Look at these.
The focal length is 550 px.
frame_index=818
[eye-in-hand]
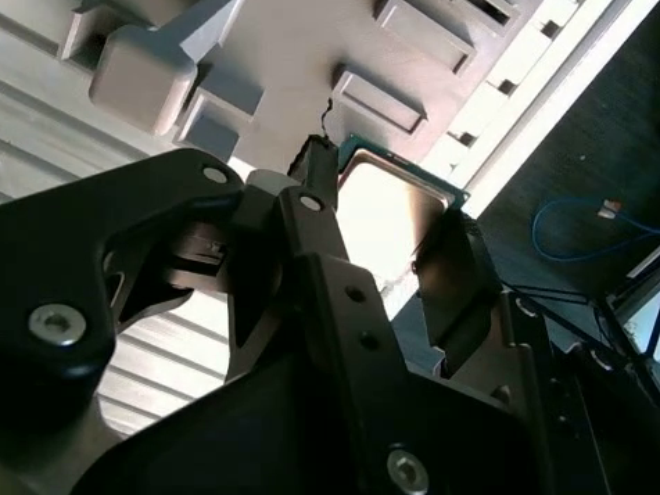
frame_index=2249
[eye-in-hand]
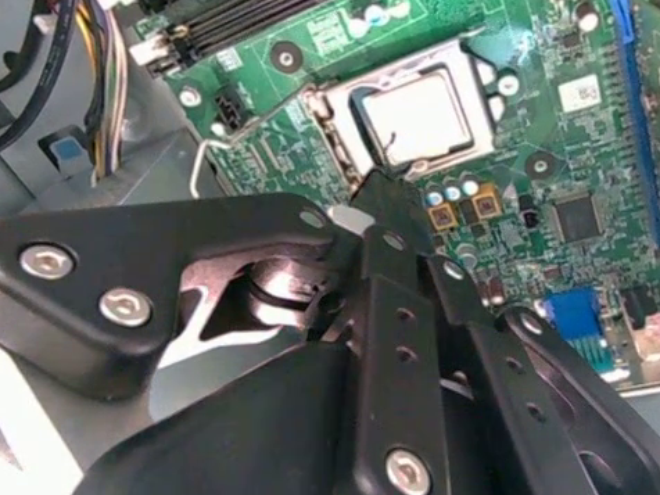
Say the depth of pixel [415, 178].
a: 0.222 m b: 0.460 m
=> a
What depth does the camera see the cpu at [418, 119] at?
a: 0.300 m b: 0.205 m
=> b
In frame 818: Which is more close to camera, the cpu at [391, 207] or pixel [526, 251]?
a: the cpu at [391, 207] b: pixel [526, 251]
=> a
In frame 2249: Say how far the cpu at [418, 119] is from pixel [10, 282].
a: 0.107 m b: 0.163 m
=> b
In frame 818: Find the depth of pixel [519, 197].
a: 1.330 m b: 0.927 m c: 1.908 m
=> a
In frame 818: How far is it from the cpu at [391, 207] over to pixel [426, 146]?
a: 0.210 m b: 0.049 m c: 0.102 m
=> a
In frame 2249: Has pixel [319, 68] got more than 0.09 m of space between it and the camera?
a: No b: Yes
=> b
